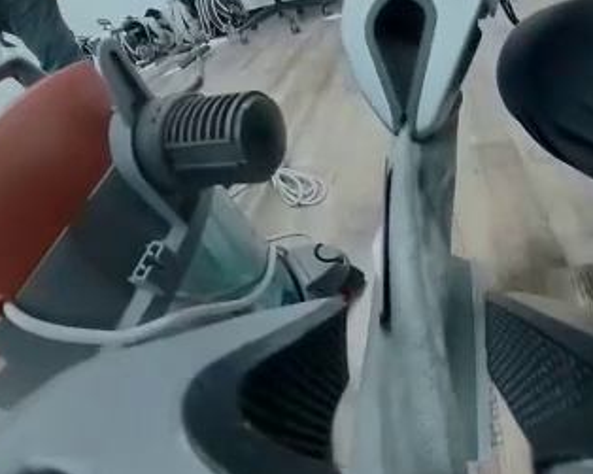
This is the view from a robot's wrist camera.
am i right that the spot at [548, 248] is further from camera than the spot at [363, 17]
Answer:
yes
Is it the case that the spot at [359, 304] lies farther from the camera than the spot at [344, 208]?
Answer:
no
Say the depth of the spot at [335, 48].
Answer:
I'd say 1.166 m.
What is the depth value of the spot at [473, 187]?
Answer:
0.474 m or so.
